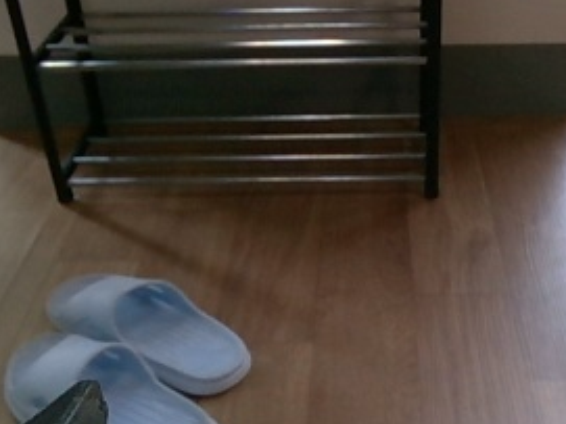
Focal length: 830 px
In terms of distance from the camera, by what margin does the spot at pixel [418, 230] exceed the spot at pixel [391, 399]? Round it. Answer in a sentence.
Along the optical axis, the spot at pixel [418, 230] is offset behind the spot at pixel [391, 399] by 25 cm.
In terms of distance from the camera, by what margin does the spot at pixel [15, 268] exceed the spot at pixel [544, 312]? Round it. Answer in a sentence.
Along the optical axis, the spot at pixel [15, 268] is offset behind the spot at pixel [544, 312] by 14 cm.
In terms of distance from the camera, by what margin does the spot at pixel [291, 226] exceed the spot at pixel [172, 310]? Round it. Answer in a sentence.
Along the optical axis, the spot at pixel [291, 226] is offset behind the spot at pixel [172, 310] by 19 cm.
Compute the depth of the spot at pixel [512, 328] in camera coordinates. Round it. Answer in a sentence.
In camera coordinates, the spot at pixel [512, 328] has a depth of 88 cm.
